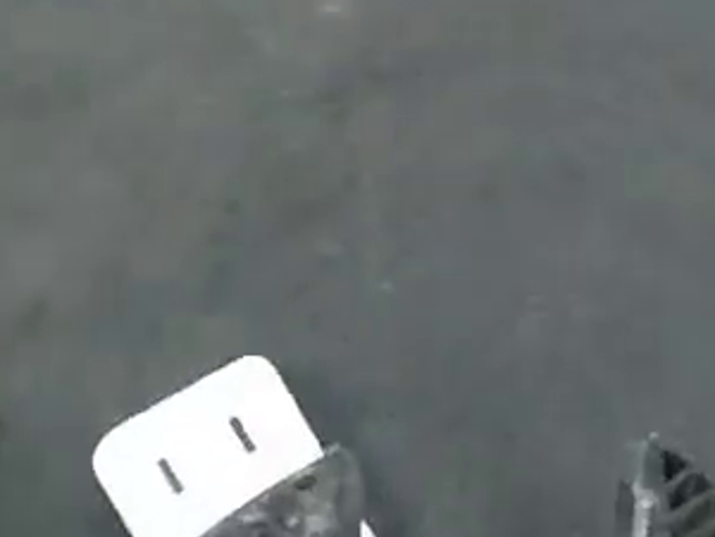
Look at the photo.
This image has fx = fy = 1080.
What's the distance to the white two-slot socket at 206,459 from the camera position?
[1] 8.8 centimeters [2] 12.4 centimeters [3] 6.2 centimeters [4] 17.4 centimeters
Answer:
4
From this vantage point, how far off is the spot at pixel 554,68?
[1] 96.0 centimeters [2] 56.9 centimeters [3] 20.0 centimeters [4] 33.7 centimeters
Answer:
3
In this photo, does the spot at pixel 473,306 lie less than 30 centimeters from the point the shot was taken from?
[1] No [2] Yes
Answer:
2
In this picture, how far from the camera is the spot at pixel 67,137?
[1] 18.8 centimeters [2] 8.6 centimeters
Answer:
1
